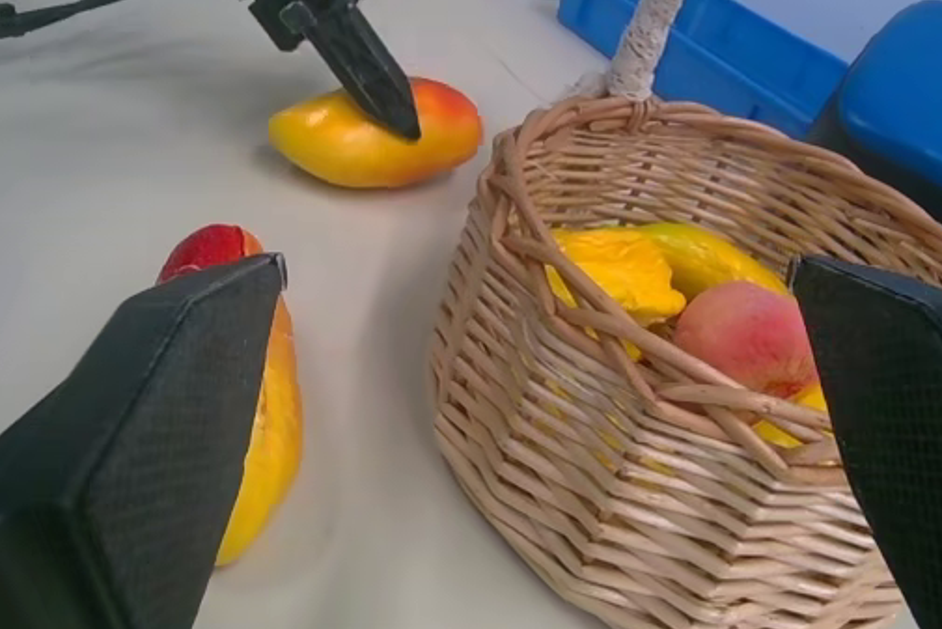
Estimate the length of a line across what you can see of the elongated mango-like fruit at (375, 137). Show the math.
Physical size ≈ 11.0 cm
Opposite edges: (281, 153), (480, 120)
Size in pixels = √((480 − 281)² + (153 − 120)²) = 202 px
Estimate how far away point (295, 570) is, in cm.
22.5
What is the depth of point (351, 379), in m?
0.29
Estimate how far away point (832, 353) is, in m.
0.09
